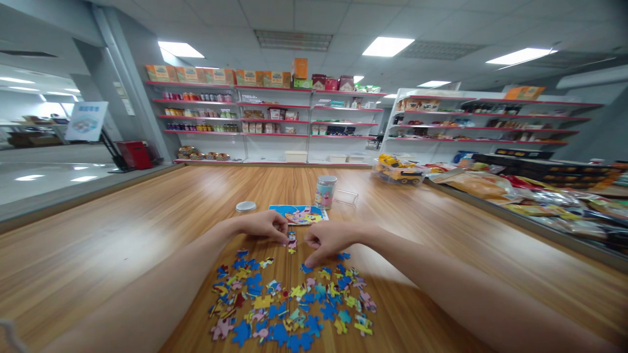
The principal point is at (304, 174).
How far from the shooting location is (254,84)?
223.7 cm

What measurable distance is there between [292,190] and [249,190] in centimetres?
15.8

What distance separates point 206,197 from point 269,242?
32.5 cm

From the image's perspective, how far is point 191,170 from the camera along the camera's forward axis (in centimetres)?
77.0

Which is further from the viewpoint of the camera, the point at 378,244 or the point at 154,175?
the point at 154,175

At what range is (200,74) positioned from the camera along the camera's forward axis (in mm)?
2073

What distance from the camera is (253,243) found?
0.316m

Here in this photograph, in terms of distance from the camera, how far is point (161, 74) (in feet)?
6.570

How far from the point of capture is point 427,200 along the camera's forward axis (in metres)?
0.522

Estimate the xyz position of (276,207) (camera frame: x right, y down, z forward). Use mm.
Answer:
(-81, 130, 450)

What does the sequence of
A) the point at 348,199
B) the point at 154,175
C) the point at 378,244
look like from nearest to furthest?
1. the point at 378,244
2. the point at 348,199
3. the point at 154,175

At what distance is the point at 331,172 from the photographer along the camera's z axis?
0.821 m

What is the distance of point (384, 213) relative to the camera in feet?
1.444

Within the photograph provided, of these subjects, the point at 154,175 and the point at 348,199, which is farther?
the point at 154,175

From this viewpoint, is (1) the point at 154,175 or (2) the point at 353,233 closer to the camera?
(2) the point at 353,233

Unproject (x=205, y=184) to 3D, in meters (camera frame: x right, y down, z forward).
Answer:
(-0.391, 0.056, 0.609)

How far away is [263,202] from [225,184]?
9.44 inches

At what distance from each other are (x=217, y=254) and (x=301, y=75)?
270.6cm

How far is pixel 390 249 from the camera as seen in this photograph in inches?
8.69

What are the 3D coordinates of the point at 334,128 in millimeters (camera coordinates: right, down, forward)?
(545, -1076, 2721)

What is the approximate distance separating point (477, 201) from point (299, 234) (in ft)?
2.071

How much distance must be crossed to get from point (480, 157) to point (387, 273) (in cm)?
101.6

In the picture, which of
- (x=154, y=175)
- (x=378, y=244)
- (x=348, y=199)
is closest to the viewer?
(x=378, y=244)
